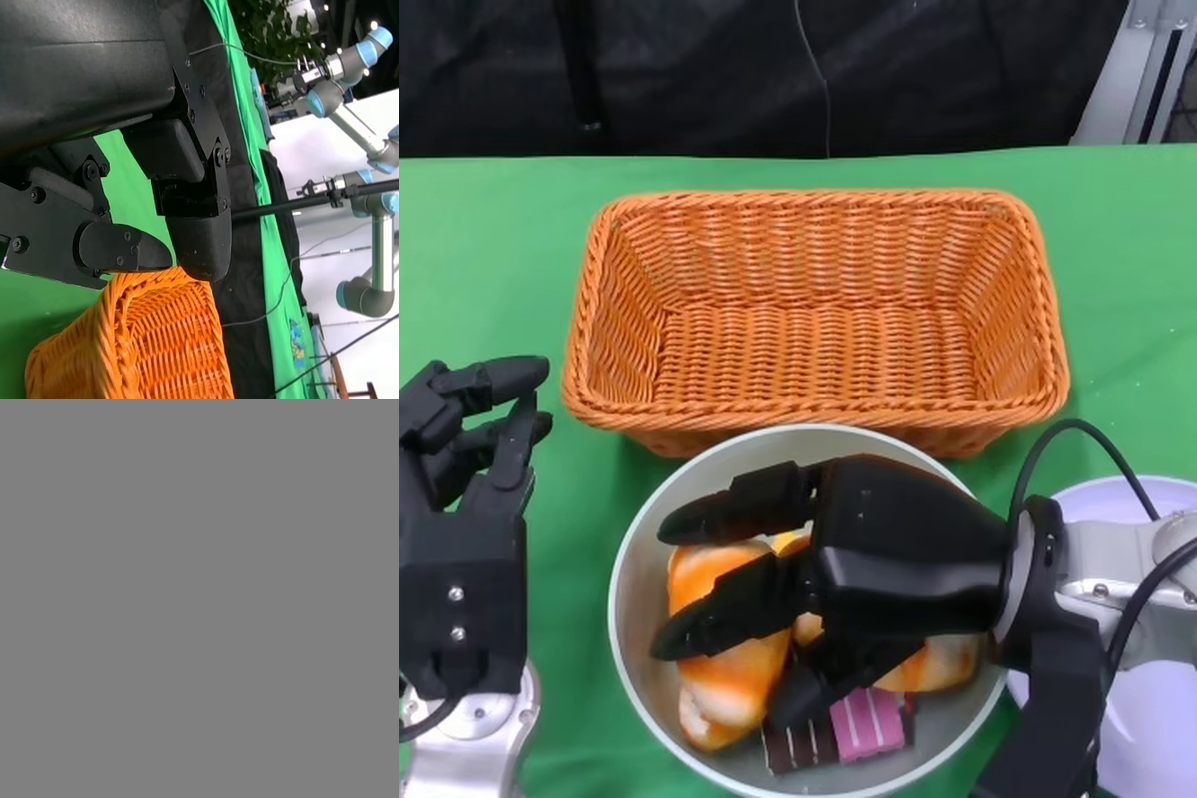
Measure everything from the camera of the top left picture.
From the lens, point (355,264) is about 73.4 inches away.
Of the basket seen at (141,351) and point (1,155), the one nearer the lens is point (1,155).
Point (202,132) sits 4.6 inches from the camera.
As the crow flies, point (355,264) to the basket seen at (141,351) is 70.0 inches.
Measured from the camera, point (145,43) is 3.1 inches away.
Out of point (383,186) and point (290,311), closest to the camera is point (383,186).
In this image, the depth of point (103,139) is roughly 14.9 inches.
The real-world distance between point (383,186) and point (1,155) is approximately 32.1 inches.
